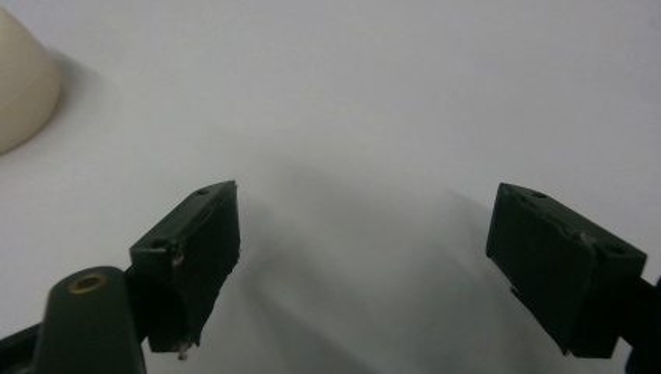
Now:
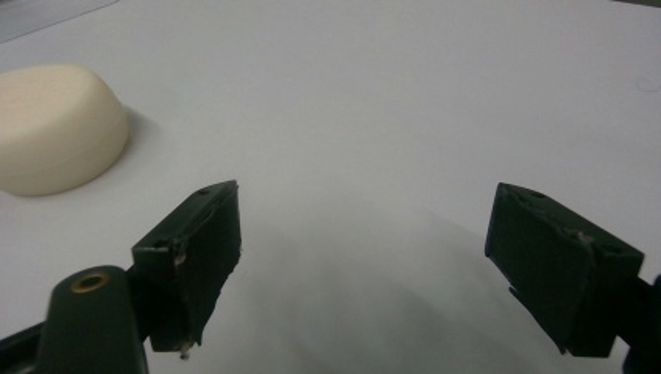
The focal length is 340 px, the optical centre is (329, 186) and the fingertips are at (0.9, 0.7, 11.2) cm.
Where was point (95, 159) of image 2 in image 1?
[18, 119]
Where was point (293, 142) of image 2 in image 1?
[268, 97]
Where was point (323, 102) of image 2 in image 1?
[301, 46]
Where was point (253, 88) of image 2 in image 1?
[215, 28]
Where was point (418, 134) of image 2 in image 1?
[411, 86]
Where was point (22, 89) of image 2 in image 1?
out of view
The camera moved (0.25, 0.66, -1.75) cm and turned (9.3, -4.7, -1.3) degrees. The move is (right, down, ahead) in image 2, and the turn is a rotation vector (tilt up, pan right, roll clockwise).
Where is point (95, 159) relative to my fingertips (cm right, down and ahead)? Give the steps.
Match in image 1: (18, 119)
Lens distortion: small
Without the rotation = (18, 119) rotated by (-9.3, 4.7, 1.3) degrees = (72, 171)
Parallax in x = 72 - 95 = -23 px
Pixels from centre = 72 - 329 = -257 px
Depth = (focal length * move right - pixels from centre * move ahead) / parallax = (340 * 0.25 - (-257) * (-1.75)) / (-23) = (85 - 449.75) / (-23) = -364.75 / (-23) = 15.9 cm
Right of the camera ≈ -11.1 cm
Down from the camera ≈ -1.3 cm
From the fingertips = (right, down, depth) - fingertips = (-11.1, -1.3, 15.9) - (0.9, 0.7, 11.2) = (-12.0, -2.0, 4.7) cm
If I closed now, would that point be between the fingertips? no
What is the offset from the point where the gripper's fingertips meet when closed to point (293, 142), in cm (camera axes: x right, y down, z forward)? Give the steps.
Match in image 1: (268, 97)
Lens distortion: small, but the parallax is too slight for a reliable depth
Depth by eye ≈ 18.1 cm
Right of the camera = (x - centre x) * depth / focal length = (293 - 329) * 18.1 / 340 = -1.9 cm
Down from the camera = (y - centre y) * depth / focal length = (142 - 186) * 18.1 / 340 = -2.3 cm
From the fingertips = (right, down, depth) - fingertips = (-1.9, -2.3, 18.1) - (0.9, 0.7, 11.2) = (-2.8, -3.0, 6.9) cm
If I closed now, would that point be between the fingertips? no
